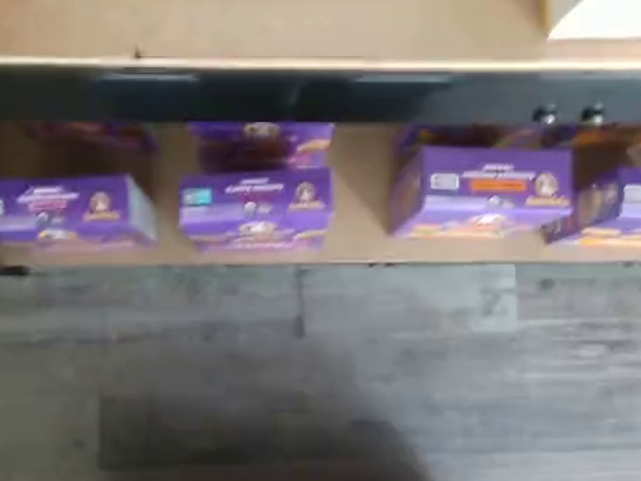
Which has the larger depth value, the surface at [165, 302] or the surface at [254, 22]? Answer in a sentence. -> Ranking the surface at [165, 302] and the surface at [254, 22] by depth, the farther comes out as the surface at [165, 302].
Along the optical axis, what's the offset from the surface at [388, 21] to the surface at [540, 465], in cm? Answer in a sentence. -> Compared with the surface at [388, 21], the surface at [540, 465] is farther from the lens by 69.9 cm.
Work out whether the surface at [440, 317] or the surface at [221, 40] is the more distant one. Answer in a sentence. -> Of the two, the surface at [440, 317] and the surface at [221, 40], the farther is the surface at [440, 317].
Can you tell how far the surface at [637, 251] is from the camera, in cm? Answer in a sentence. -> In this image, the depth of the surface at [637, 251] is roughly 96.3 cm.
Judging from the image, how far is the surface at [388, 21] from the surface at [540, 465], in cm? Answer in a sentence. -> The 3D distance between the surface at [388, 21] and the surface at [540, 465] comes to 81.7 cm.
